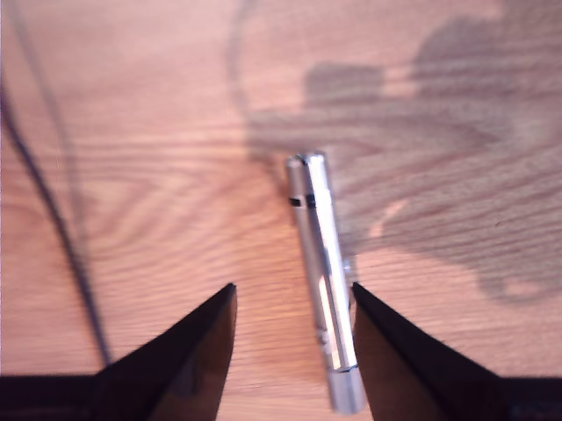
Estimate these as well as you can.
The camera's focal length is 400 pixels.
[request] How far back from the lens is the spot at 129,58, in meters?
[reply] The camera is 0.176 meters from the spot at 129,58.
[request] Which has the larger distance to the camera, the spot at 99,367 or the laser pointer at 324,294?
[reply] The spot at 99,367 lies farther out.
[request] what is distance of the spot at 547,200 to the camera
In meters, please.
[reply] Roughly 0.140 meters from the viewpoint.
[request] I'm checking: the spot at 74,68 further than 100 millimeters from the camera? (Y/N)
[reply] Y
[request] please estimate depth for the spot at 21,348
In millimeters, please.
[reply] It's about 246 millimeters away.
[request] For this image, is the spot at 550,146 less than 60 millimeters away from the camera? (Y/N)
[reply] N
